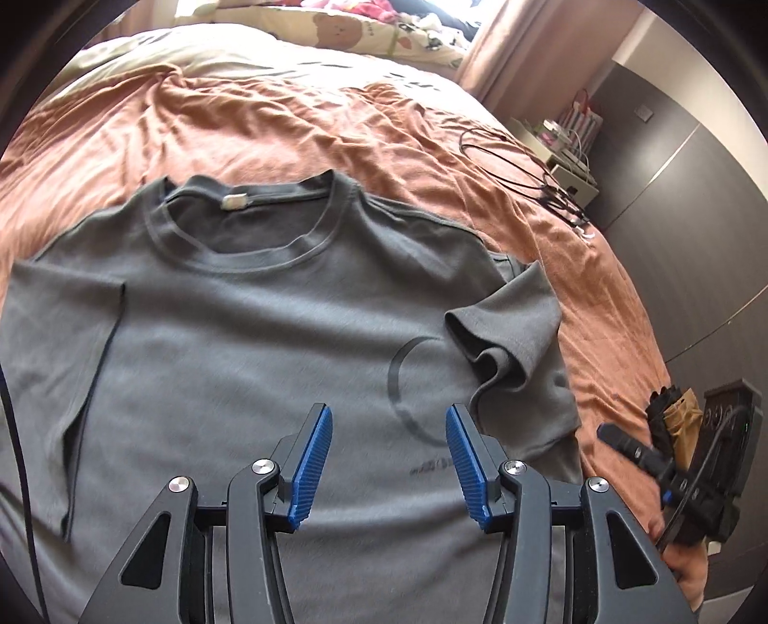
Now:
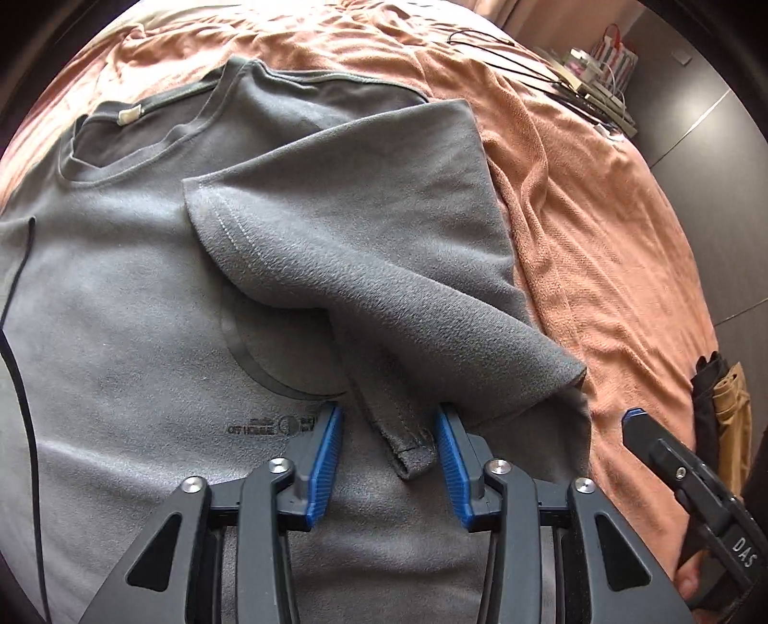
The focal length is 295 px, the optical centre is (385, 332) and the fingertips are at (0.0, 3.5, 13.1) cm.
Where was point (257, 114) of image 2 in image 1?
[371, 241]
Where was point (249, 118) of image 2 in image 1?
[362, 242]
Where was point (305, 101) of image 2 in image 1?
[400, 233]
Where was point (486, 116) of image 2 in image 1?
[506, 242]
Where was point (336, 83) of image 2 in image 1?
[422, 221]
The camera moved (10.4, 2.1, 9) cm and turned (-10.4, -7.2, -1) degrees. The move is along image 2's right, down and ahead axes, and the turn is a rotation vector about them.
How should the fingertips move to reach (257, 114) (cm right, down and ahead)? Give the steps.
Same point in image 1: (371, 241)
Lens distortion: too large to triangulate
Estimated depth: about 13.9 cm
Right of the camera: about -8.3 cm
Down from the camera: about -14.2 cm
Offset = (right, down, depth) - fingertips = (-8.3, -14.2, 13.9) - (0.0, 3.5, 13.1) = (-8.3, -17.7, 0.8) cm
If I closed now, would that point be between the fingertips? no
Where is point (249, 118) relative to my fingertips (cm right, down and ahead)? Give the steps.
Same point in image 1: (362, 242)
Lens distortion: too large to triangulate
Estimated depth: about 13.9 cm
Right of the camera: about -8.9 cm
Down from the camera: about -13.9 cm
Offset = (right, down, depth) - fingertips = (-8.9, -13.9, 13.9) - (0.0, 3.5, 13.1) = (-8.9, -17.4, 0.8) cm
If I closed now, would that point be between the fingertips? no
